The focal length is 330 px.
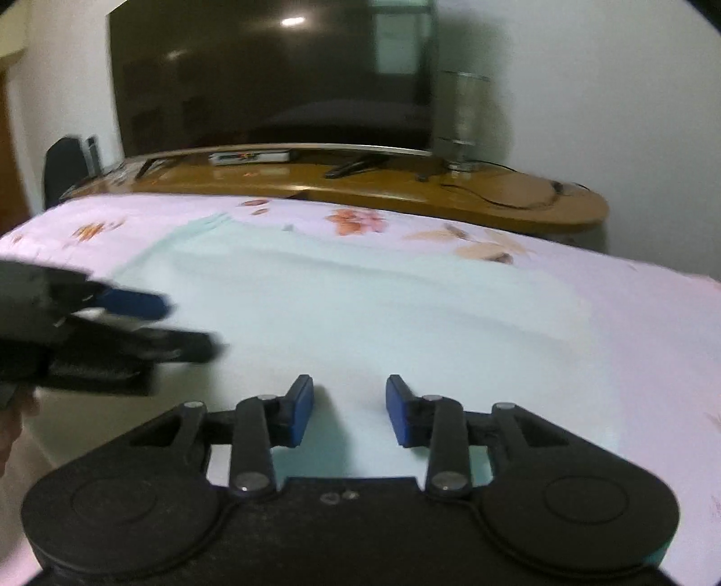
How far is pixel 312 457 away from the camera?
0.149 m

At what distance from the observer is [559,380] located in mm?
179

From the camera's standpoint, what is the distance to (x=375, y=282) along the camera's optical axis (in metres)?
0.264

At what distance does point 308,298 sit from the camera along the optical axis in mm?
250

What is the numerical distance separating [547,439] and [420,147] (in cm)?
80.3

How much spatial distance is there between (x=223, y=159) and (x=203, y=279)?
841mm

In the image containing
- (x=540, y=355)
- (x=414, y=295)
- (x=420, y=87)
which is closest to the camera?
(x=540, y=355)

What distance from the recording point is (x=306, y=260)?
0.294m

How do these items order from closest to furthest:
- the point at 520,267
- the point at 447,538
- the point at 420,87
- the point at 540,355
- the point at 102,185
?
the point at 447,538 < the point at 540,355 < the point at 520,267 < the point at 420,87 < the point at 102,185

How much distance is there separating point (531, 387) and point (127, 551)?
0.671 ft

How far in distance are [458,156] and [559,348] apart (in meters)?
0.812

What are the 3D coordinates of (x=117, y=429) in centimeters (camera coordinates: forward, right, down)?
(15.1, -13.5, 7.1)

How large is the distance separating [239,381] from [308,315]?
0.070 meters

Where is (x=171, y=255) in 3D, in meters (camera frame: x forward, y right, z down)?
(0.311, -0.185, -0.054)

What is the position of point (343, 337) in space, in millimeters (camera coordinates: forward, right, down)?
(216, -4, 19)

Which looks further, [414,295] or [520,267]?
[520,267]

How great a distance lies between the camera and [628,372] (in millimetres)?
175

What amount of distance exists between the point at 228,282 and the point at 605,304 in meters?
0.335

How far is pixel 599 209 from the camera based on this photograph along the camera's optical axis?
680mm

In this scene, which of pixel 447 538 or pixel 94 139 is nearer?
pixel 447 538

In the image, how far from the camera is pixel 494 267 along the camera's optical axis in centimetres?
28.2

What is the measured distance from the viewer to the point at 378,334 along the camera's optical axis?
0.218 m

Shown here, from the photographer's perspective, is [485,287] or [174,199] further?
[174,199]
